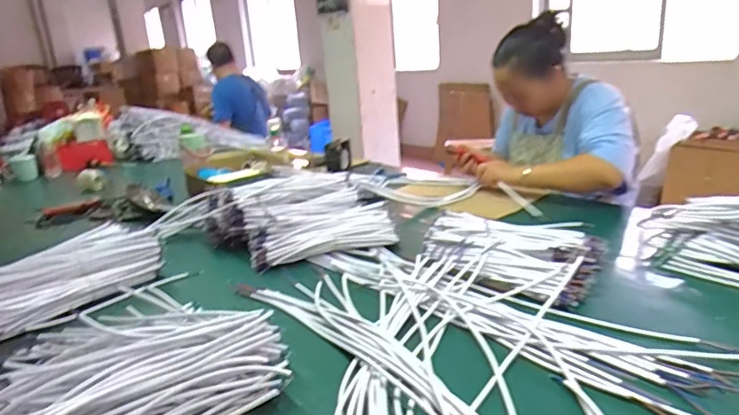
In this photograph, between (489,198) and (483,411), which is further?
(489,198)

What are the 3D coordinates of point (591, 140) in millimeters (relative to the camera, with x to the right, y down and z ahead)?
(540, -163, 1221)

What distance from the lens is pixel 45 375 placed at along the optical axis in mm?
567

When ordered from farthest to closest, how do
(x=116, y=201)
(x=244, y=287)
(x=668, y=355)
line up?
1. (x=116, y=201)
2. (x=244, y=287)
3. (x=668, y=355)

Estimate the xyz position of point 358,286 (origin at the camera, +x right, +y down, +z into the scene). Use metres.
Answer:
(-0.020, 0.140, 0.887)

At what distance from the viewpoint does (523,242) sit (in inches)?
35.66

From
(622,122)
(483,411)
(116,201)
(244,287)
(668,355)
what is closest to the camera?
(483,411)

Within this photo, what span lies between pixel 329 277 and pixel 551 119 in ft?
2.966

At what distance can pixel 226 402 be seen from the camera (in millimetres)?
583

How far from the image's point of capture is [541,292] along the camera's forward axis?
78.6 centimetres

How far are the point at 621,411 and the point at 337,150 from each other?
1.279 metres

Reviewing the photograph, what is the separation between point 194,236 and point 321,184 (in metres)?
0.340

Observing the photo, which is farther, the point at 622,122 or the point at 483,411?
the point at 622,122

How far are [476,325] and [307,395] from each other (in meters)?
0.258

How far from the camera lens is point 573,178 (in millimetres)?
1217

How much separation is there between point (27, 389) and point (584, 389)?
2.066 feet

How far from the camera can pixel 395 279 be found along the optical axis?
859 millimetres

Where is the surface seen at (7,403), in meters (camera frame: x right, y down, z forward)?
(-0.394, 0.213, 0.547)

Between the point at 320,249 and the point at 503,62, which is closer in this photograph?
the point at 320,249

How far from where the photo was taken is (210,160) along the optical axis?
1.694 metres

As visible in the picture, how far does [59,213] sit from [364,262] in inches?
45.64

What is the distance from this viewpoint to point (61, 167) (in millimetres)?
2499

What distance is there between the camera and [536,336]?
68.0 cm
